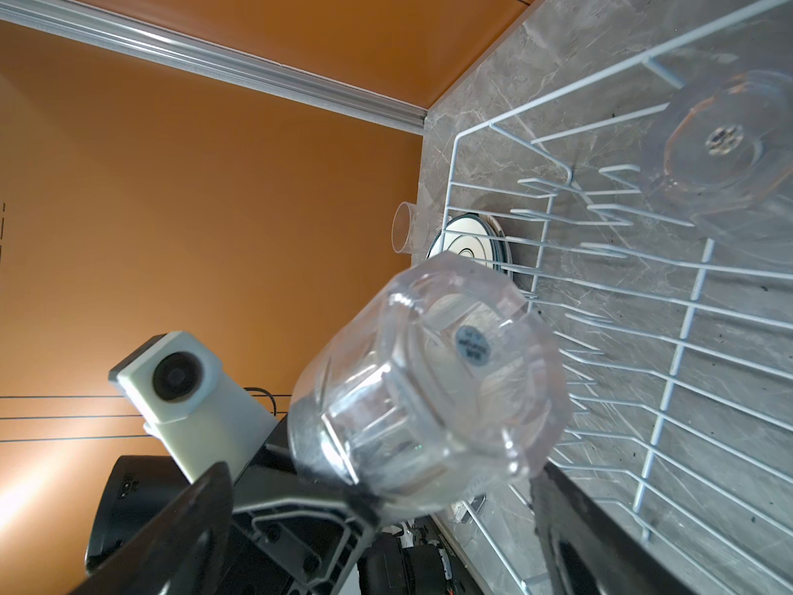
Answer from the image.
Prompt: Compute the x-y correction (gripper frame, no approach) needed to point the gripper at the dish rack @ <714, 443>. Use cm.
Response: Right 22.7 centimetres, then down 10.1 centimetres

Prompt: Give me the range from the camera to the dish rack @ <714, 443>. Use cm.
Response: 22.5 centimetres

